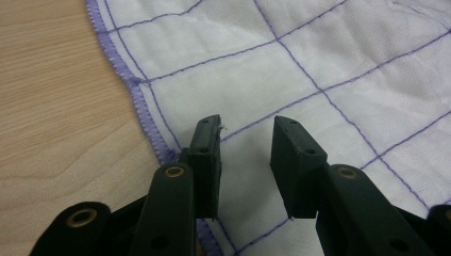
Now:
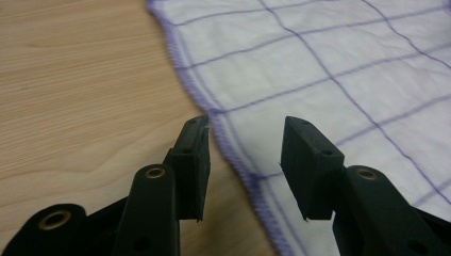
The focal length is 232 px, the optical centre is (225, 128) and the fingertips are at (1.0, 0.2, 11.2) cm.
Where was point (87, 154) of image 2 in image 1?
[50, 156]
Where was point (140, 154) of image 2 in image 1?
[114, 151]
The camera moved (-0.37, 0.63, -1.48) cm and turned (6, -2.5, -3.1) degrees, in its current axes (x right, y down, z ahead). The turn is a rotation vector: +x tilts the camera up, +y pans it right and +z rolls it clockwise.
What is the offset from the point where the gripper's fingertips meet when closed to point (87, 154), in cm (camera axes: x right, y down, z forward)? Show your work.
Match in image 1: (50, 156)
Lens distortion: small
With the camera's turn undone = (50, 156) rotated by (-6, 2.5, 3.1) degrees = (61, 171)
Parallax in x = 61 − 87 = -26 px
Pixels from centre = 61 − 225 = -164 px
Depth = (focal length × move right − pixels from centre × move ahead) / parallax = (232 × (-0.37) − (-164) × (-1.48)) / (-26) = (-85.84 − 242.72) / (-26) = -328.56 / (-26) = 12.6 cm
Right of the camera = (x − centre x) × depth / focal length = (87 − 225) × 12.6 / 232 = -7.5 cm
Down from the camera = (y − centre y) × depth / focal length = (154 − 128) × 12.6 / 232 = 1.4 cm
From the fingertips = (right, down, depth) − fingertips = (-7.5, 1.4, 12.6) − (1.0, 0.2, 11.2) = (-8.5, 1.2, 1.4) cm
Between the fingers? no
